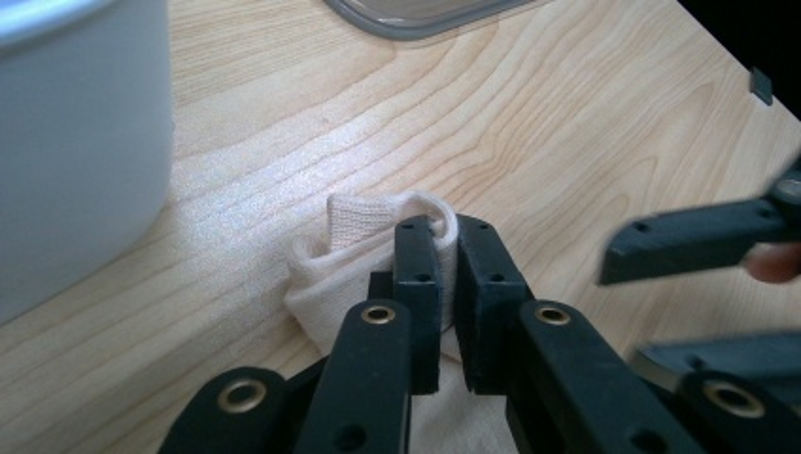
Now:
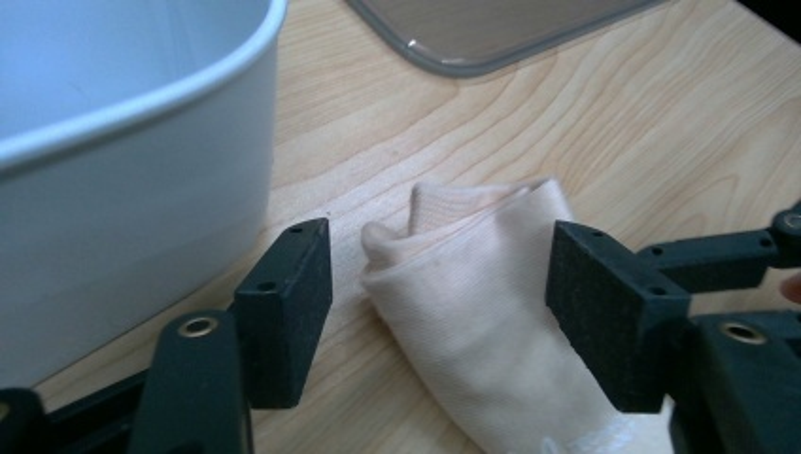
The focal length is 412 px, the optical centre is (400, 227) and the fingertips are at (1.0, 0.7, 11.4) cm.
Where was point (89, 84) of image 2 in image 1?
out of view
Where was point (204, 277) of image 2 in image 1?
[99, 263]
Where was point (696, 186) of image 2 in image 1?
[621, 166]
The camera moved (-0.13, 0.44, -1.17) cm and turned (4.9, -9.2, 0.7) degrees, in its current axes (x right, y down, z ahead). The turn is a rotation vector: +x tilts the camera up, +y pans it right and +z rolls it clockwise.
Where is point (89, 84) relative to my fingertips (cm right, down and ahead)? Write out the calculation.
Match in image 1: out of view, so can't triangulate
Depth ≈ 12.6 cm
Right of the camera = (x − centre x) × depth / focal length = (89 − 400) × 12.6 / 412 = -9.5 cm
Down from the camera = (y − centre y) × depth / focal length = (84 − 227) × 12.6 / 412 = -4.4 cm
Offset = (right, down, depth) − fingertips = (-9.5, -4.4, 12.6) − (1.0, 0.7, 11.4) = (-10.5, -5.1, 1.2) cm
Between the fingers? no
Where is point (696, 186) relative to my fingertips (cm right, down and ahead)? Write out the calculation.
Match in image 1: (621, 166)
Lens distortion: small, but the shift is too small to rely on once the turn is undone
Depth ≈ 21.0 cm
Right of the camera = (x − centre x) × depth / focal length = (696 − 400) × 21.0 / 412 = 15.1 cm
Down from the camera = (y − centre y) × depth / focal length = (186 − 227) × 21.0 / 412 = -2.1 cm
Offset = (right, down, depth) − fingertips = (15.1, -2.1, 21.0) − (1.0, 0.7, 11.4) = (14.1, -2.8, 9.6) cm
Between the fingers? no
